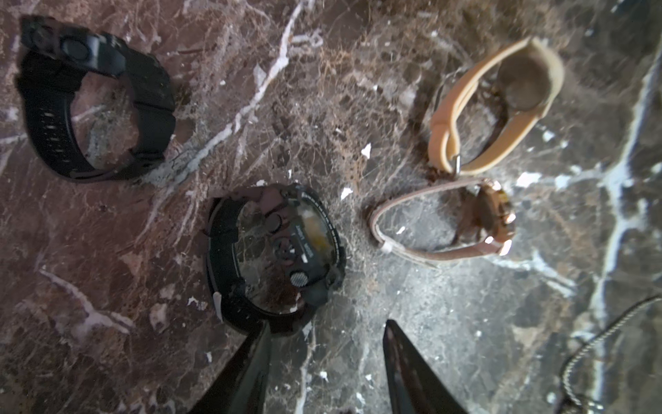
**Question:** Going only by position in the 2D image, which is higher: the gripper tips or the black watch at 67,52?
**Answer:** the black watch at 67,52

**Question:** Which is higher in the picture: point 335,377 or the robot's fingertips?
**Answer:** the robot's fingertips

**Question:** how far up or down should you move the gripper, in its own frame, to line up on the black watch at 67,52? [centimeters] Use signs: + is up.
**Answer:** 9.7

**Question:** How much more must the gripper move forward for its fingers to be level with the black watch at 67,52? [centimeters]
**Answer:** 6.3

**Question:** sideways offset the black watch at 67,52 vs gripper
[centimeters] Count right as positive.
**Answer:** -12.0

